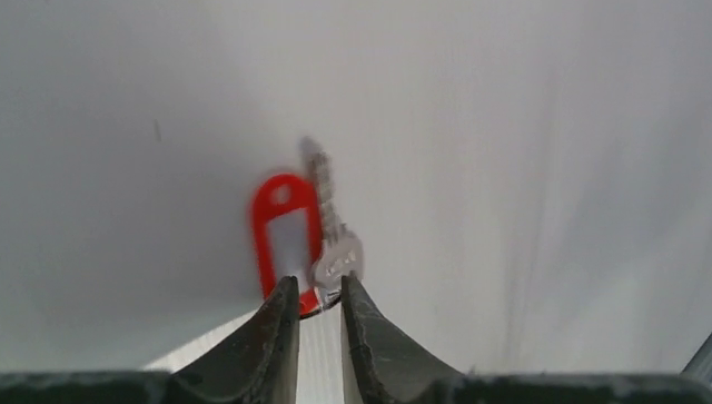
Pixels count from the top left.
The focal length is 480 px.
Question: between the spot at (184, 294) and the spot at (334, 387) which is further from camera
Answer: spot at (334, 387)

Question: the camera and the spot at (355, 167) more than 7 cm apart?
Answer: yes

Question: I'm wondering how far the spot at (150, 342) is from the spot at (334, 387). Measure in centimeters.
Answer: 7.8

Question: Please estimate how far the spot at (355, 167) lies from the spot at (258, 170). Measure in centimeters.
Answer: 3.7

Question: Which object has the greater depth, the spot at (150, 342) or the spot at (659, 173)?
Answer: spot at (659, 173)

